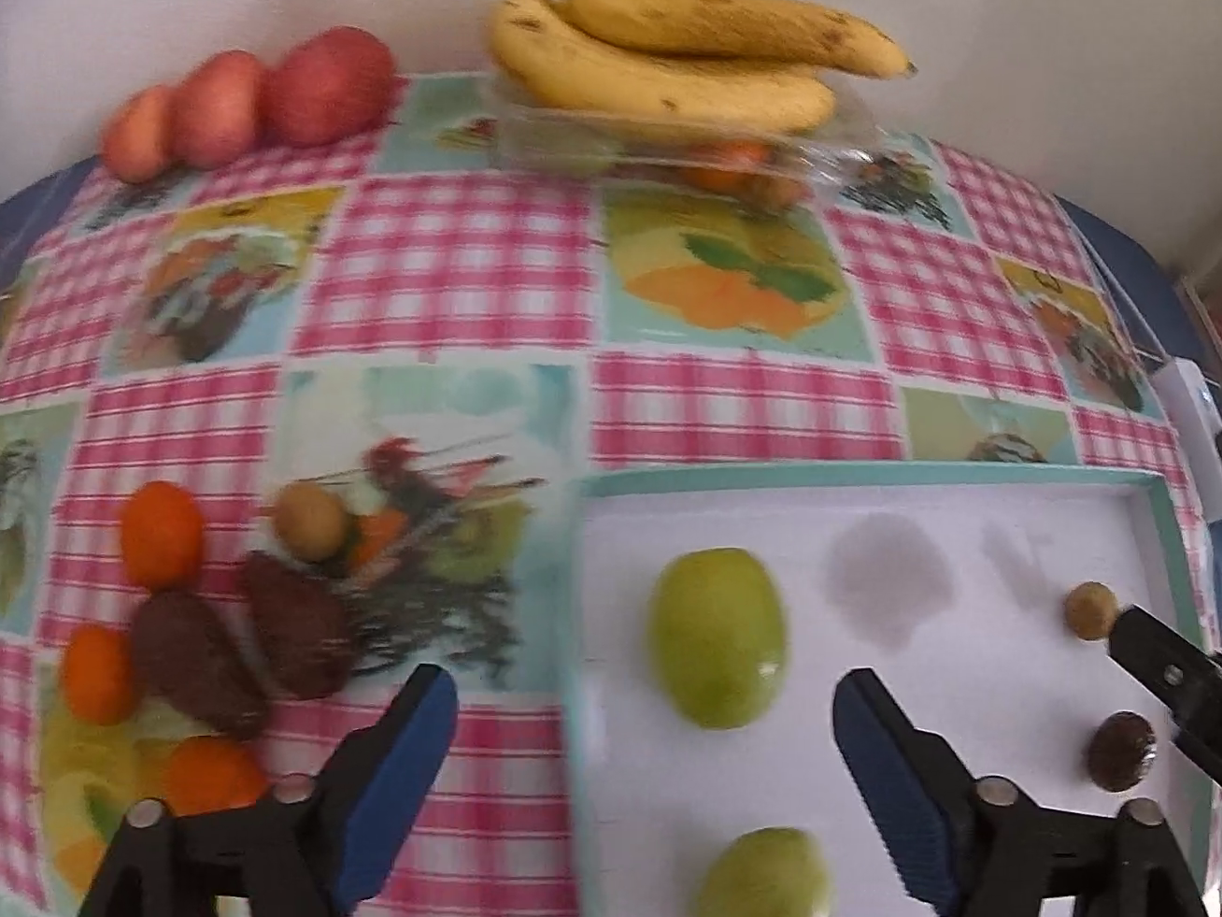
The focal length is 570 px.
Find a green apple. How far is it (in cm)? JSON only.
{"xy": [715, 606], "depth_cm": 15.1}
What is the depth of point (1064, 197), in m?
0.35
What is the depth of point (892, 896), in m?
0.15
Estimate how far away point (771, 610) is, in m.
0.15
